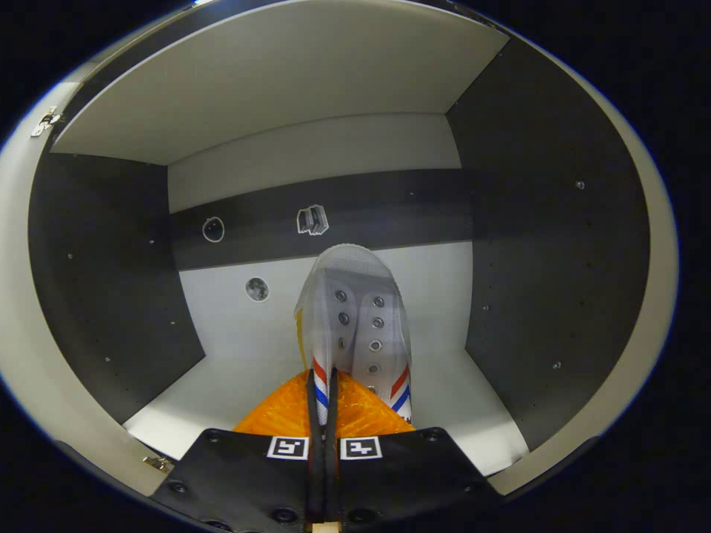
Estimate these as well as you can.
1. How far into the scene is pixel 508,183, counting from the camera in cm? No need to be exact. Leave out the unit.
20
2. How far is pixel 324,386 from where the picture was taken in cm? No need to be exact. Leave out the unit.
12
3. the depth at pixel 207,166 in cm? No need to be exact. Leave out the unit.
29
